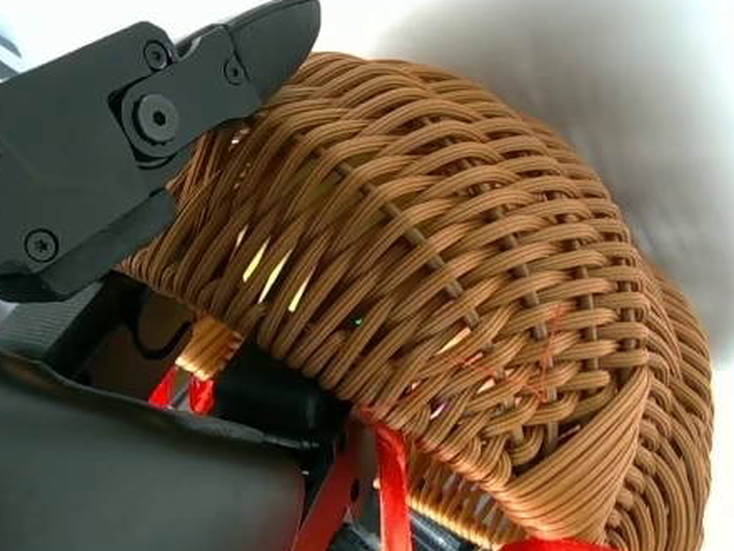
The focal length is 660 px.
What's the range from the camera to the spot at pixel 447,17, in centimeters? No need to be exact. 20 cm or so.
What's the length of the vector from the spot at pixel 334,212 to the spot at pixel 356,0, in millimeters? 133 mm or so.
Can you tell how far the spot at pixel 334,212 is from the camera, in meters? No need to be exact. Around 0.11 m.
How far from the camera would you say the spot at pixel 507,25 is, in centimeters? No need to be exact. Depth: 19 cm.
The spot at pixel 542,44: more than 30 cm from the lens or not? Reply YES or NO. NO.
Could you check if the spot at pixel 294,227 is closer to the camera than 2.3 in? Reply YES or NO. NO.
